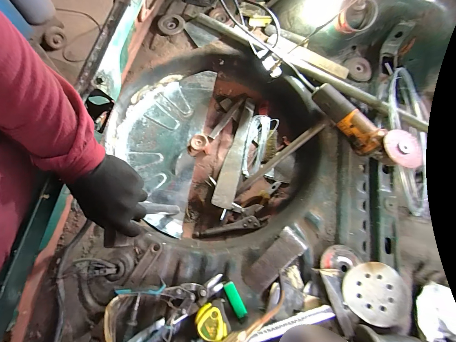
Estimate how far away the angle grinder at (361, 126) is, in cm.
61.1
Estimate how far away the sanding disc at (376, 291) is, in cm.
48.5
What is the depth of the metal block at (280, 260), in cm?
52.0
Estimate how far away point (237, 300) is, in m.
0.498
